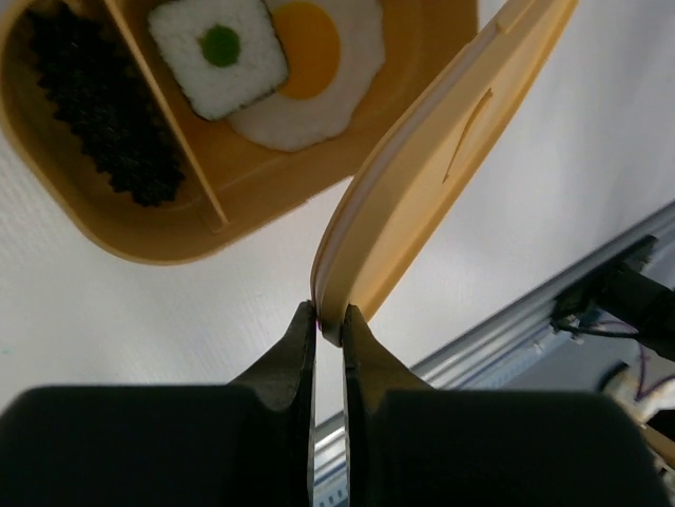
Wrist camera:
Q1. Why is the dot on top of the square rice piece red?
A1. The dot on the rice piece is green, not red.

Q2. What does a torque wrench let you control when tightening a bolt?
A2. How tightly it's turned.

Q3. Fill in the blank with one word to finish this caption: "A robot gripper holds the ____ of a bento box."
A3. Lid

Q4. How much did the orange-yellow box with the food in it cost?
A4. Can't tell from the photo.

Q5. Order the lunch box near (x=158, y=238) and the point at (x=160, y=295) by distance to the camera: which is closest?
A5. The lunch box near (x=158, y=238).

